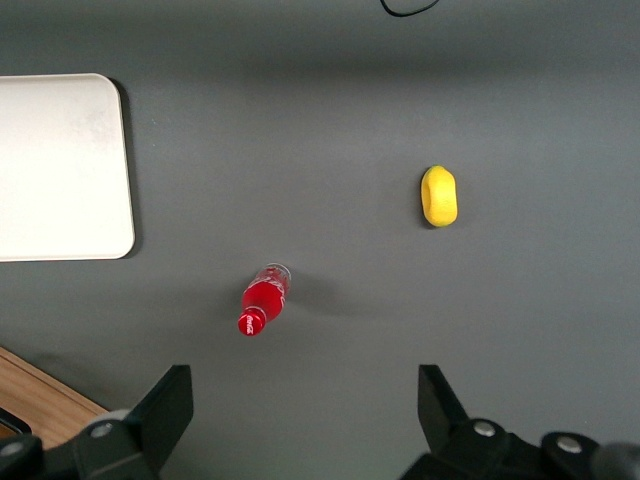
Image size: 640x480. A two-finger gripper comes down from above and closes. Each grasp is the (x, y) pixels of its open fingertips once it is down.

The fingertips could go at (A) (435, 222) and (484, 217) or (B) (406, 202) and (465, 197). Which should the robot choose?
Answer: B

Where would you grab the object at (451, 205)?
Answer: [[411, 202], [460, 196]]

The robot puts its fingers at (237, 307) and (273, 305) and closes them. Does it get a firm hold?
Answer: Yes

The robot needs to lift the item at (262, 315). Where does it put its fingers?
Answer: [[236, 304], [274, 324]]

